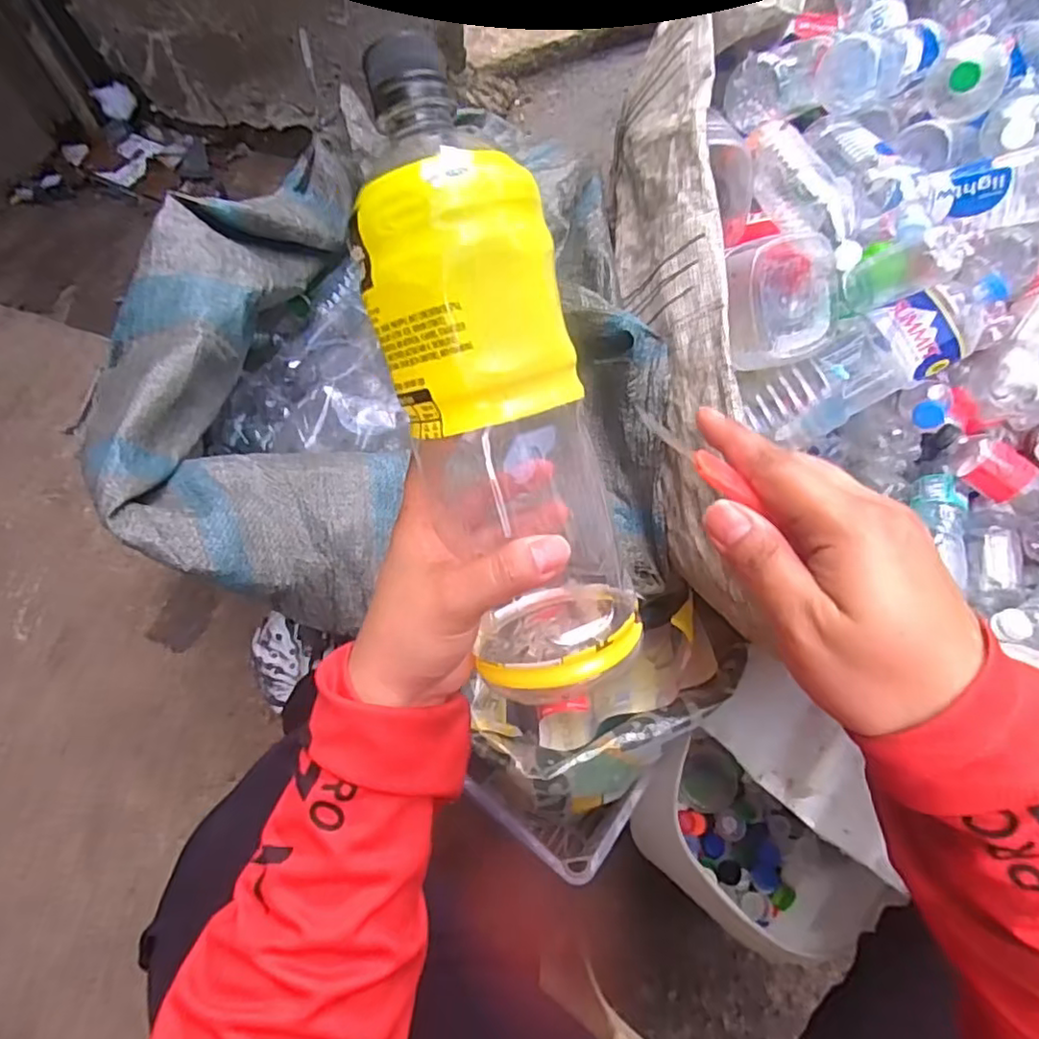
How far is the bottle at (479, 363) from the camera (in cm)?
26.5
